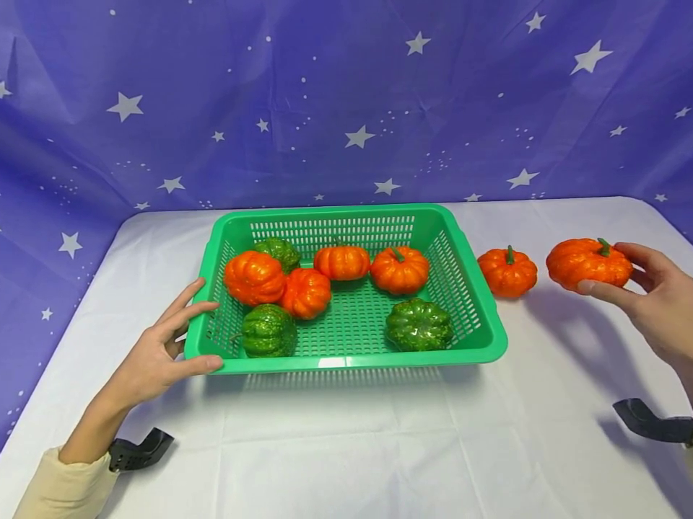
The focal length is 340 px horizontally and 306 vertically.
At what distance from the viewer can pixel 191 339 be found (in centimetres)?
35.6

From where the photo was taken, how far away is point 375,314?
503 mm

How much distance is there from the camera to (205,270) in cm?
41.6

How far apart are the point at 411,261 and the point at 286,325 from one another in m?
0.209

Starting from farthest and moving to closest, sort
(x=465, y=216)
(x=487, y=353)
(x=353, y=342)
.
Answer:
1. (x=465, y=216)
2. (x=353, y=342)
3. (x=487, y=353)

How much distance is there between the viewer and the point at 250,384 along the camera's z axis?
1.403 ft

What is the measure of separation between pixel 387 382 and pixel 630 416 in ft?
0.814

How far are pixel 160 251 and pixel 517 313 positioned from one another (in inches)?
23.24

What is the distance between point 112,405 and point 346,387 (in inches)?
10.21

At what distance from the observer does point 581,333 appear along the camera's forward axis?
1.654 ft

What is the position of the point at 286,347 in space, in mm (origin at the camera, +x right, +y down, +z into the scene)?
(-74, 120, 408)

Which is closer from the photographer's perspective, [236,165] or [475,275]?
[475,275]

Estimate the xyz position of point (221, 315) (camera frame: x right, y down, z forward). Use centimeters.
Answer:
(-15.9, 8.0, 41.6)

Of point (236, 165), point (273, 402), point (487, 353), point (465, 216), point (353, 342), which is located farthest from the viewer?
point (465, 216)

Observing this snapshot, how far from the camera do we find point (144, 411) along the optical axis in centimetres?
40.3

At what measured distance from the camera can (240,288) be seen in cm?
41.9

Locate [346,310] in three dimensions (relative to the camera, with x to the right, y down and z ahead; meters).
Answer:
(-0.001, 0.085, 0.503)

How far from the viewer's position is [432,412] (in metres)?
0.420

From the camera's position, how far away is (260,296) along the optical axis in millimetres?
420

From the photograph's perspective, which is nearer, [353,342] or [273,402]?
[273,402]

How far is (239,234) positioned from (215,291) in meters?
0.115

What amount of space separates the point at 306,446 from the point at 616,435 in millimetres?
355
